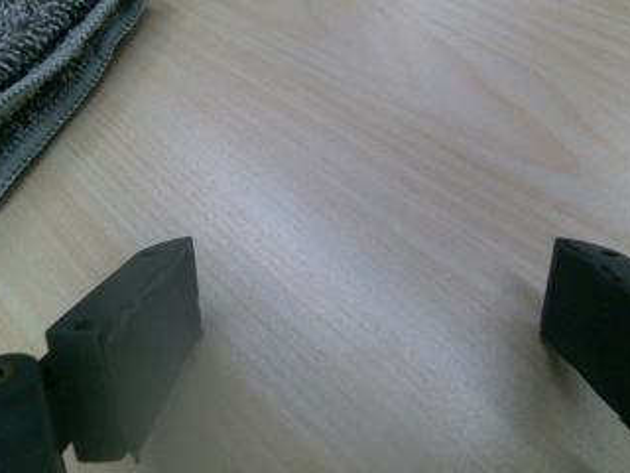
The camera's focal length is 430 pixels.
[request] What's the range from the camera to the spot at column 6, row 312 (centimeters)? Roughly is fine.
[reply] 11cm or so.
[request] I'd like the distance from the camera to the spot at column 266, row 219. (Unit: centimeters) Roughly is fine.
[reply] It's roughly 12cm from the lens.
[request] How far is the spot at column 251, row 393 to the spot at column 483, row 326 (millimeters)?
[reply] It's about 55mm.
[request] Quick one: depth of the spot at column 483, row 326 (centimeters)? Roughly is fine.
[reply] Approximately 10cm.
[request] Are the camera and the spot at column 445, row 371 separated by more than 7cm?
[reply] yep
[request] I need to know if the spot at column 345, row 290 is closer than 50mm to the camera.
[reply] nope
